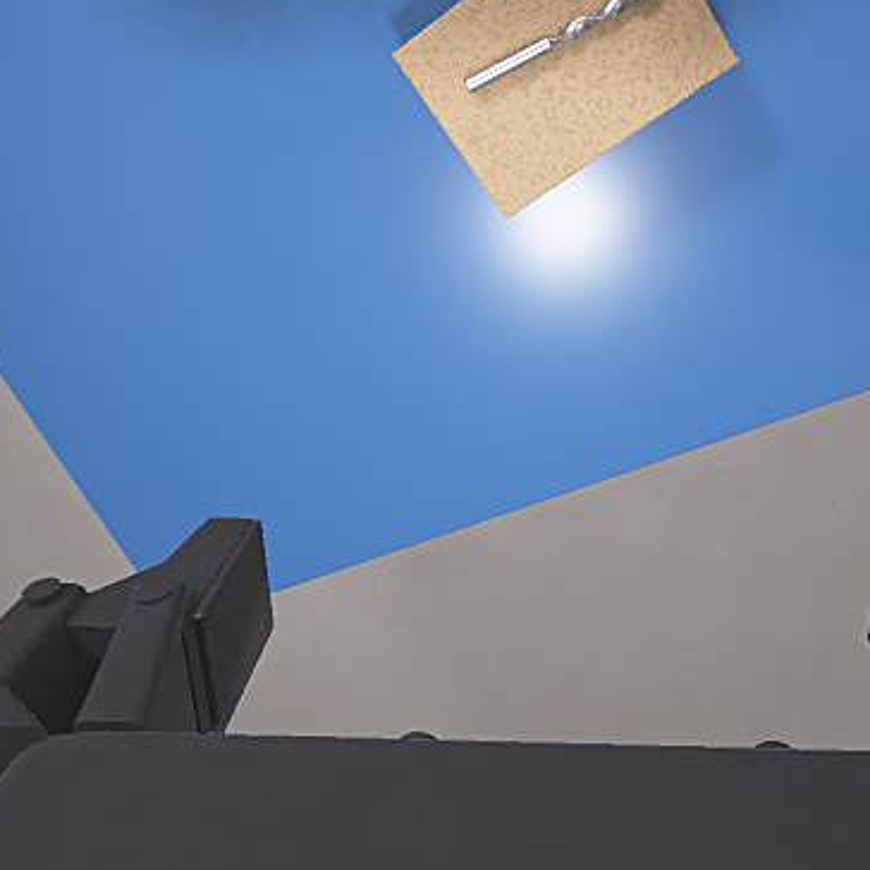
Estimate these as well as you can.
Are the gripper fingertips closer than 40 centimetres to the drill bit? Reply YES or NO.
YES.
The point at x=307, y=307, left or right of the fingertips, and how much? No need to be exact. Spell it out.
Left by thirteen centimetres.
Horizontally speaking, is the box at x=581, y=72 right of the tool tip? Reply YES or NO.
YES.
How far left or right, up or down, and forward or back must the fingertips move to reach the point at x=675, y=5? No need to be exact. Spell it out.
Right by five centimetres / up by ten centimetres / forward by twenty-three centimetres.
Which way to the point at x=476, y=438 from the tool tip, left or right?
Left.
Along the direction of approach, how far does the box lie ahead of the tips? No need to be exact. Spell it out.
Twenty-three centimetres.
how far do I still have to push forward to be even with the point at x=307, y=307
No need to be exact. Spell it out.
Twenty-eight centimetres.
